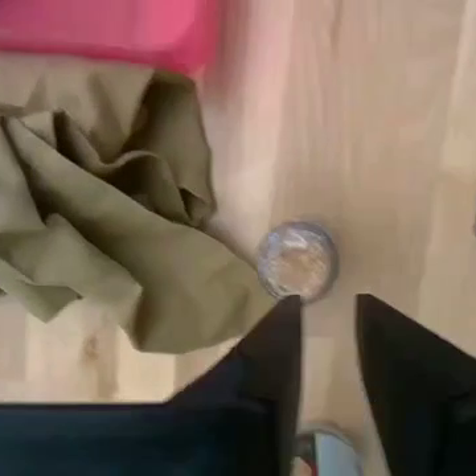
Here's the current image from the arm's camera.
Q1. Would a straight-line move of 20 cm from the gripper's fingertips be enough to reach the tiny silver round tin at (x=296, y=258)? Yes or no?
A1. Yes.

Q2. The tiny silver round tin at (x=296, y=258): which way does the beige cloth at (x=41, y=198) have to move to get there, right or left?
A2. Right.

Q3. Would a 5 cm advance of the gripper leave its fingertips short of the spot where they're even with the beige cloth at (x=41, y=198)? Yes or no?
A3. Yes.

